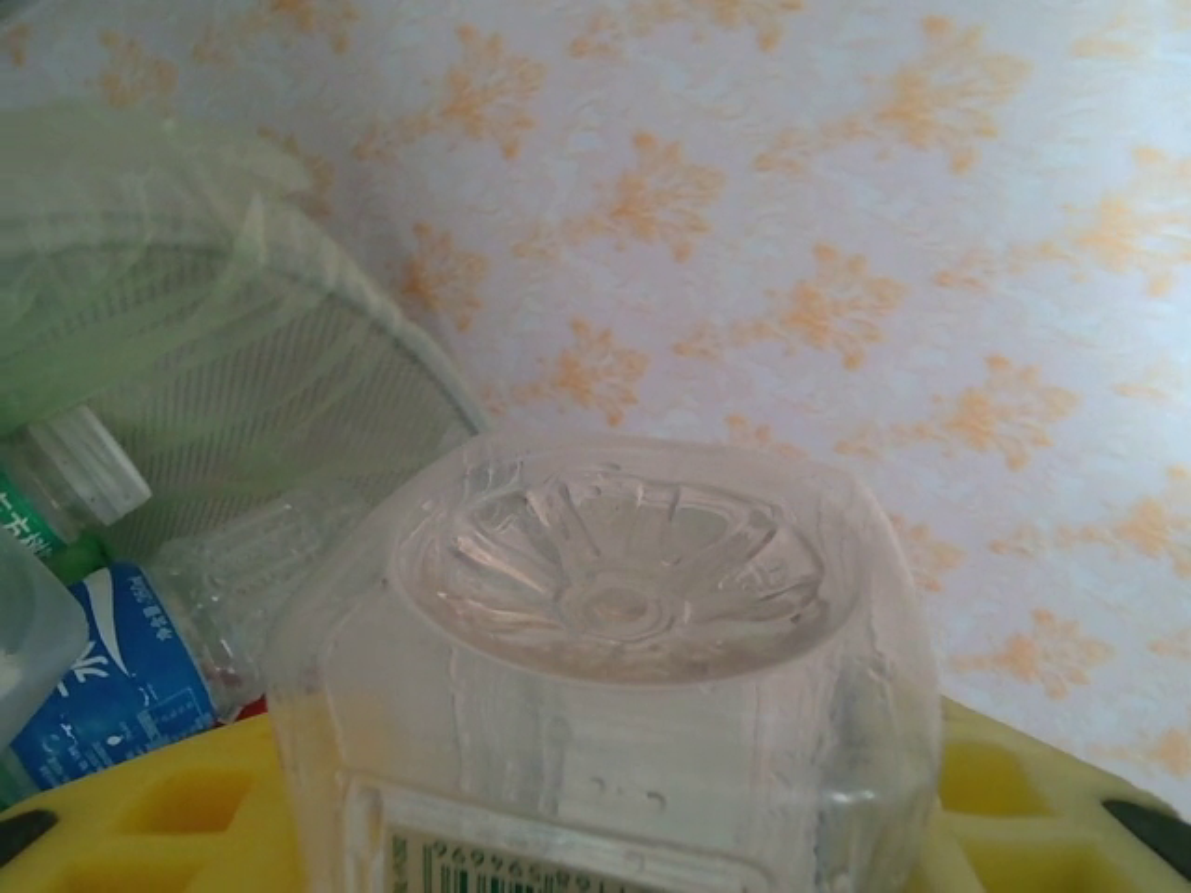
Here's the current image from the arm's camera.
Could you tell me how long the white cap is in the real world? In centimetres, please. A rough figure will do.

Approximately 4cm

